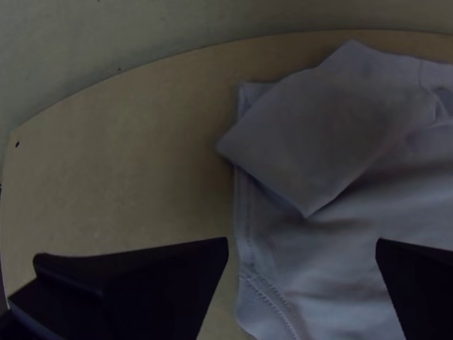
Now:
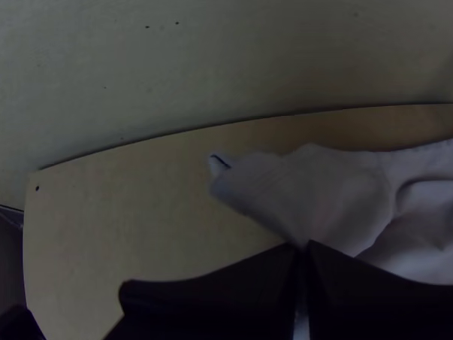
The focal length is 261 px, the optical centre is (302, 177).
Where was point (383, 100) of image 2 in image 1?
[419, 27]
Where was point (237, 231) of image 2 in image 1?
[276, 156]
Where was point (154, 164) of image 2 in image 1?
[158, 87]
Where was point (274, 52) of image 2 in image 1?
out of view
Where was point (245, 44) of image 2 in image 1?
out of view
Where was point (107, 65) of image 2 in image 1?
out of view
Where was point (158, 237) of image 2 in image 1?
[162, 175]
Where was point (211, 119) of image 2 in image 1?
[229, 37]
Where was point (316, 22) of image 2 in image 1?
out of view
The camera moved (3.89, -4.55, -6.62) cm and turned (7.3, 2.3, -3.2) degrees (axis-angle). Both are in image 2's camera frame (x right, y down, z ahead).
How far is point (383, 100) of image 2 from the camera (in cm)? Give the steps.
Match in image 1: (419, 27)
Lens distortion: too large to triangulate
Estimated depth ≈ 42.0 cm
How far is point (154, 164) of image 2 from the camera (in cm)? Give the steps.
Match in image 1: (158, 87)
Lens distortion: too large to triangulate
Estimated depth ≈ 26.0 cm
